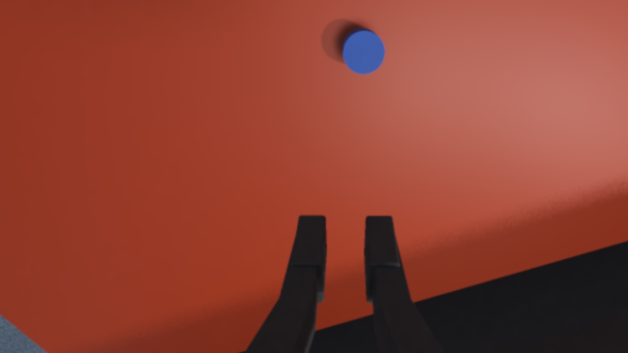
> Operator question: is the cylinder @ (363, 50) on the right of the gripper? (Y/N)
Y
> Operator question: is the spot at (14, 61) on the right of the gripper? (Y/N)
N
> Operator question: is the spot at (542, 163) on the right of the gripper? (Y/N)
Y
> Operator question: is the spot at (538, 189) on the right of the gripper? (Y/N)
Y
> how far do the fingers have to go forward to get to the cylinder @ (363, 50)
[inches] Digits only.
10.1
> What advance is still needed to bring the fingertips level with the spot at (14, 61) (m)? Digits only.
0.259
